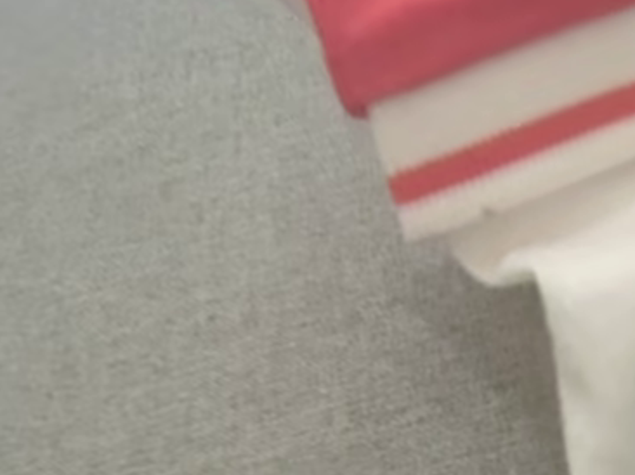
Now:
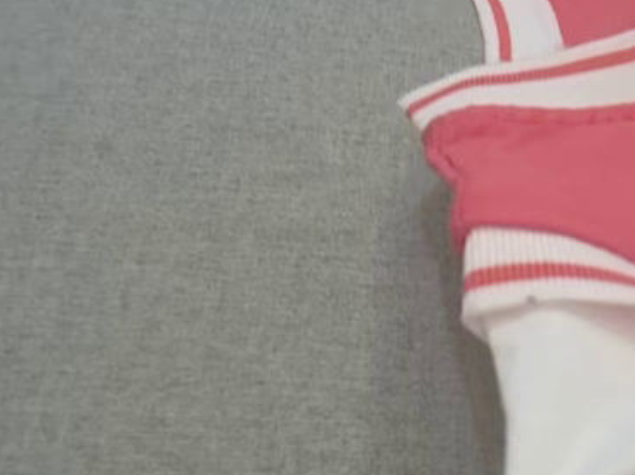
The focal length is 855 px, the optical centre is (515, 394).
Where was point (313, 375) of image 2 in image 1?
[45, 320]
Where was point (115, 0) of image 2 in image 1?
out of view
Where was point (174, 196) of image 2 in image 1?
out of view
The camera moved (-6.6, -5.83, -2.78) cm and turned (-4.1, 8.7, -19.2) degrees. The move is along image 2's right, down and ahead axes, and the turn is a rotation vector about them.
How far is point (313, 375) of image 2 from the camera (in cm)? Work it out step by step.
In image 1: (45, 320)
Lens distortion: small
With the camera's turn undone = (45, 320) rotated by (4.1, -8.7, 19.2) degrees = (-78, 56)
Parallax in x = -78 - 313 = -391 px
Pixels from centre = -78 - 515 = -593 px
Depth = (focal length · move right - pixels from centre · move ahead) / parallax = (855 · (-6.6) - (-593) · (-2.78)) / (-391) = (-5643 - 1648.54) / (-391) = -7291.54 / (-391) = 18.6 cm
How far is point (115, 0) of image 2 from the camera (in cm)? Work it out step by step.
In image 1: out of view, so can't triangulate
Depth ≈ 24.5 cm
